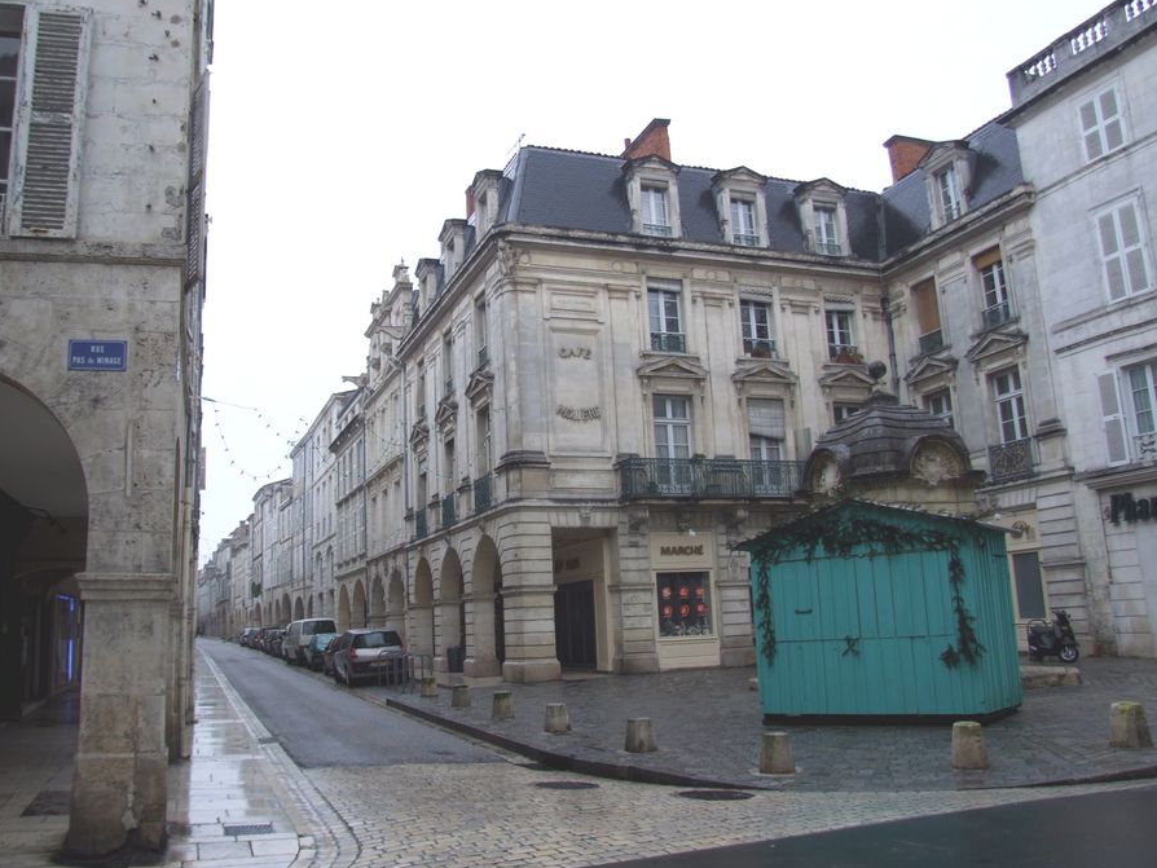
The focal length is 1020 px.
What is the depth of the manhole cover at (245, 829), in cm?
829.3
